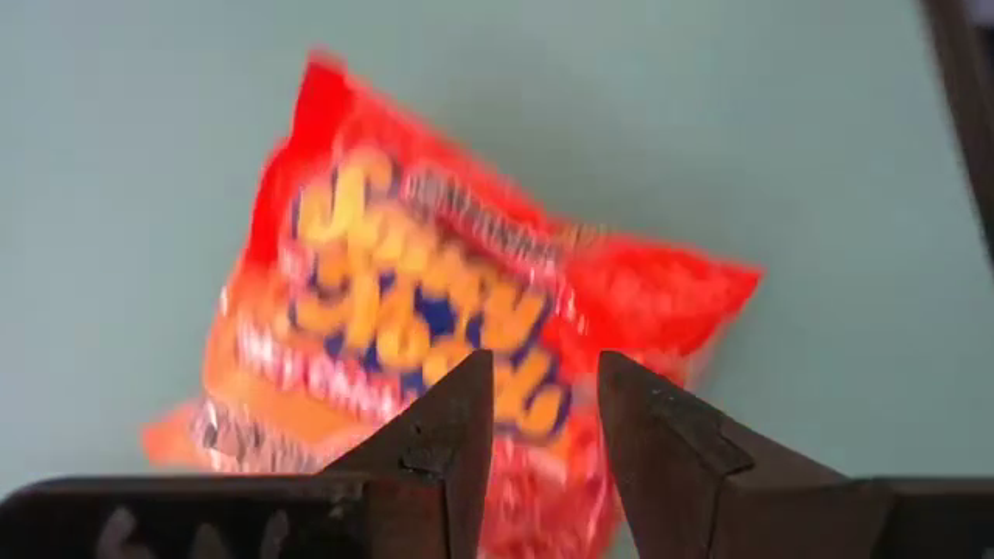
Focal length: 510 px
1. Looking at the gripper, is the orange-red Maruchan noodle packet at (420,325) off to its left or its right?
left
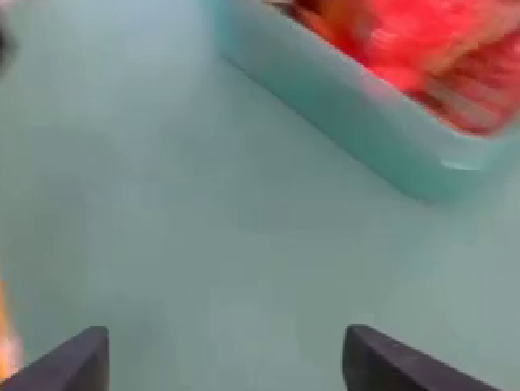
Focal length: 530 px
2. Looking at the gripper, is the teal bin at (386,122) off to its left or its right?
right
